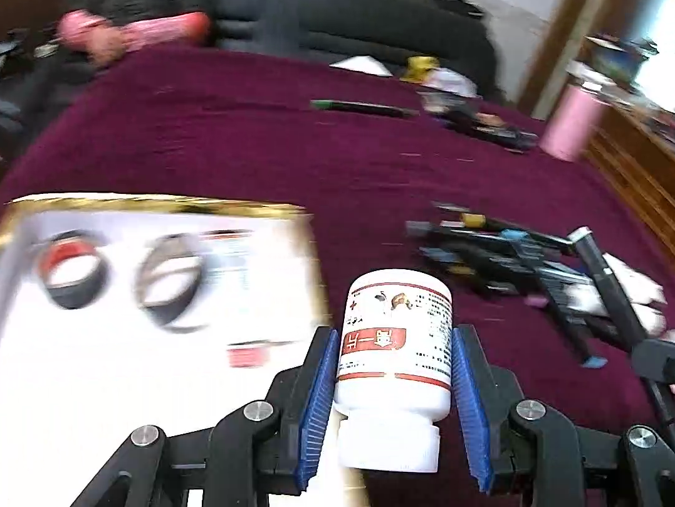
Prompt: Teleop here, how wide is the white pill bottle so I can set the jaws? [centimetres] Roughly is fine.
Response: 3 centimetres

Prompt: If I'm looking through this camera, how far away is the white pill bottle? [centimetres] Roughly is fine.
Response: 9 centimetres

